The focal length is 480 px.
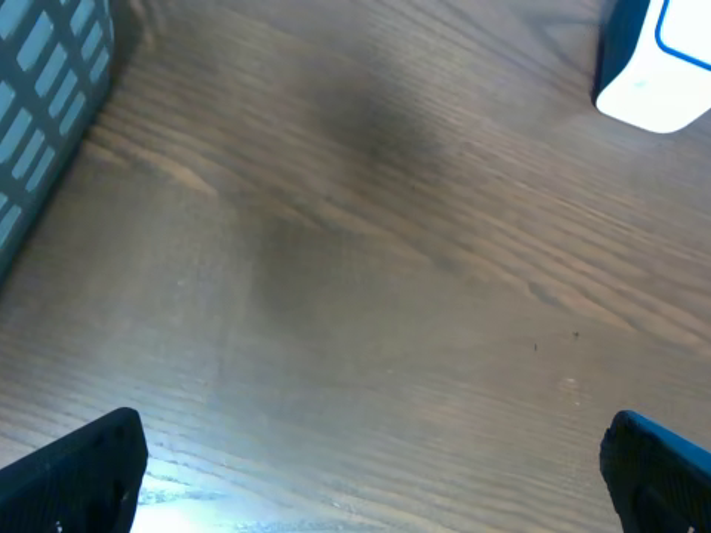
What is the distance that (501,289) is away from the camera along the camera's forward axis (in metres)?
0.368

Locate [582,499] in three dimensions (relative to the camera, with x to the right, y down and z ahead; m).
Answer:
(0.170, 0.174, 0.350)

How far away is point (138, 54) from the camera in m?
0.346

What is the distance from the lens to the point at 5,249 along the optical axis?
0.890ft

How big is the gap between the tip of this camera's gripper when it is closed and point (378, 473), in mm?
253

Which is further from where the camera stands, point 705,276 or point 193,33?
point 705,276

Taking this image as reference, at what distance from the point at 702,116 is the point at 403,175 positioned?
0.315 m

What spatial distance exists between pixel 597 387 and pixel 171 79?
396 millimetres

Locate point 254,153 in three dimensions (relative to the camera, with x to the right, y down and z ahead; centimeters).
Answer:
(-7.3, -8.1, 34.9)

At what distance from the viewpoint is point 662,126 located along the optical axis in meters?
0.416

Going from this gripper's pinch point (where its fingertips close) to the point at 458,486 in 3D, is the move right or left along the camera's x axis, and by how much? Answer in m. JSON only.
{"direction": "right", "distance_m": 0.070}

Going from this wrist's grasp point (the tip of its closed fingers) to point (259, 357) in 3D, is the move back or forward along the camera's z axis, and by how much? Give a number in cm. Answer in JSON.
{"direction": "forward", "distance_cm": 22.8}

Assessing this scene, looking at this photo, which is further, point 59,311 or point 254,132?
point 254,132

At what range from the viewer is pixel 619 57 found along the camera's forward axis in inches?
15.36

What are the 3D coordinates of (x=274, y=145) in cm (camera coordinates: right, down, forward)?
(-5.8, -8.8, 35.3)

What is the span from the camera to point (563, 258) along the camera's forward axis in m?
0.385

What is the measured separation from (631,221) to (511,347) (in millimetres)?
163

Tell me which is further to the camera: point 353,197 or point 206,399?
point 353,197

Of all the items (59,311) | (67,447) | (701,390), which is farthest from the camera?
(701,390)

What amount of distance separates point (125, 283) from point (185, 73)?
0.515 feet

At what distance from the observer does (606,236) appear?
15.64 inches

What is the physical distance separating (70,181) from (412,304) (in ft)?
0.805

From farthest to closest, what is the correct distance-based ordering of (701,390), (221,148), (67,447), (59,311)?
1. (701,390)
2. (221,148)
3. (59,311)
4. (67,447)

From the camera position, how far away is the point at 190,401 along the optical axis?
309 millimetres

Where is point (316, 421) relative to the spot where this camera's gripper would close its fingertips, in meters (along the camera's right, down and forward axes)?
(-0.028, 0.070, 0.227)

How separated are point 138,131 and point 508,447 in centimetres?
34.5

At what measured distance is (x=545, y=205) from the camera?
1.282 ft
